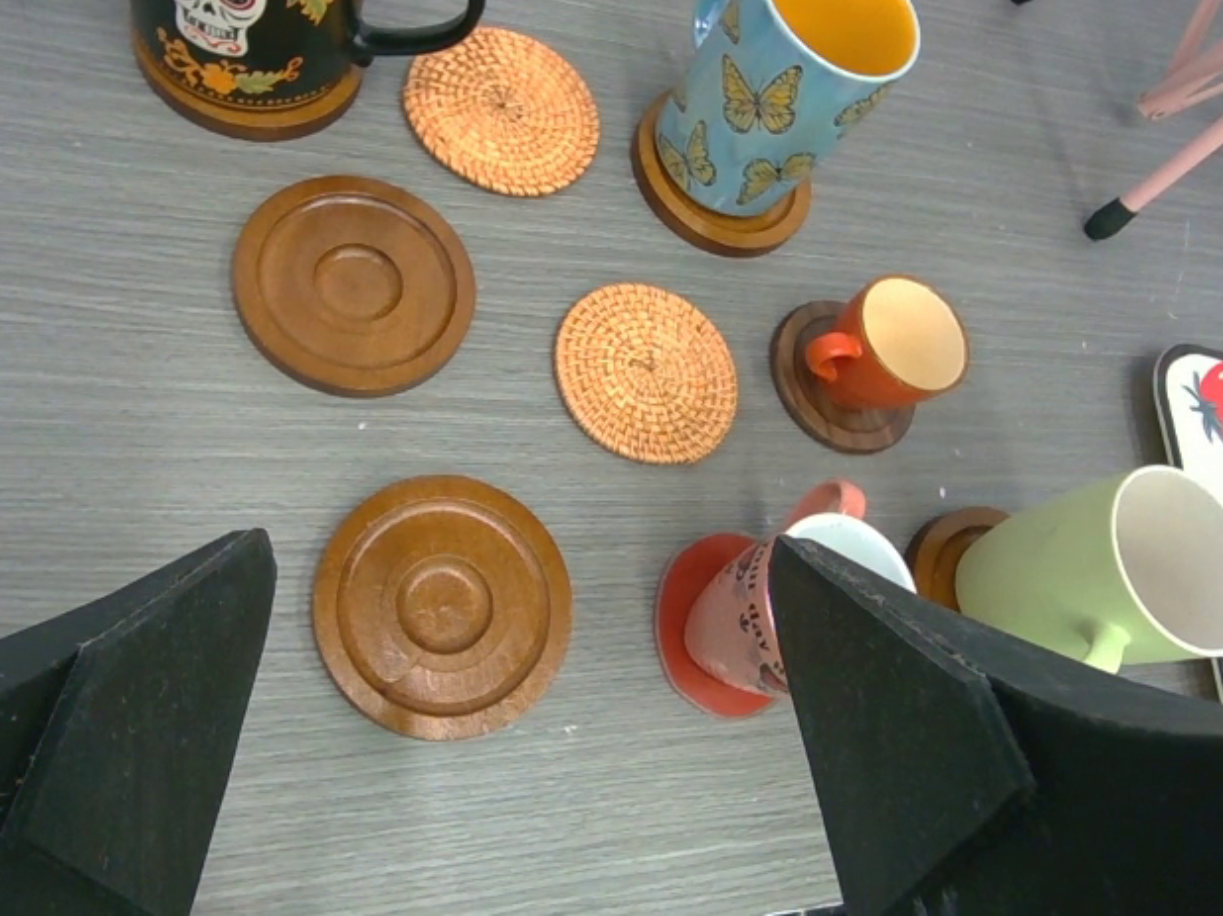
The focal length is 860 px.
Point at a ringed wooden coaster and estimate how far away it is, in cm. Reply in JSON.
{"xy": [444, 604], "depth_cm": 35.6}
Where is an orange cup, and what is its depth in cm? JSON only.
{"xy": [893, 353], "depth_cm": 40.5}
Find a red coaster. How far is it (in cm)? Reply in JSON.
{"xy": [699, 560], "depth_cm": 40.2}
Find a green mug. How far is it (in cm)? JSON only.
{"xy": [1113, 574], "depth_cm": 34.1}
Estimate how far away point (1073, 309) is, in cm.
55.0
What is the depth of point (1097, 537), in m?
0.351
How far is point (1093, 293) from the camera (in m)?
0.561
